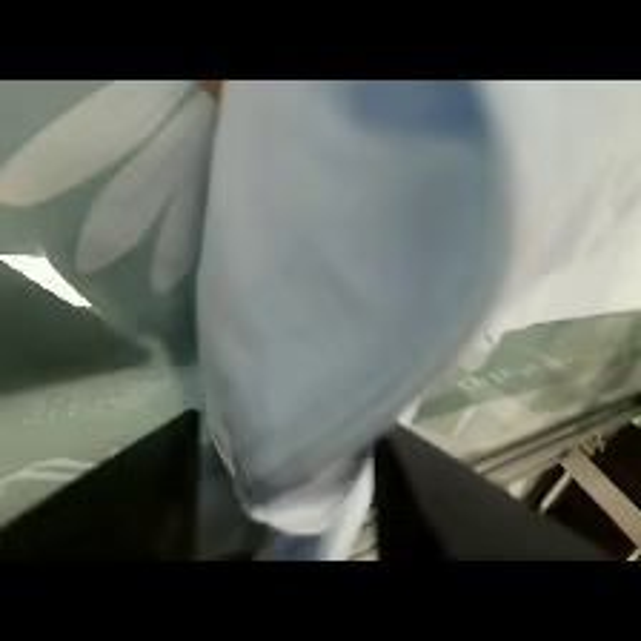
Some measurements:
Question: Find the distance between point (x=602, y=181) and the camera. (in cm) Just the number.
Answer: 28.5

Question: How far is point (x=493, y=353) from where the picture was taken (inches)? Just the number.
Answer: 12.7

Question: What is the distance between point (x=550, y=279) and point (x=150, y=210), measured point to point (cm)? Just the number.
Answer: 22.2

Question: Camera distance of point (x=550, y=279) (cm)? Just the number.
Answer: 31.1

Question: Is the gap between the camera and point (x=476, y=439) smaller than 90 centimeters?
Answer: Yes.

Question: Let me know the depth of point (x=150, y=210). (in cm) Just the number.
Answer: 14.3

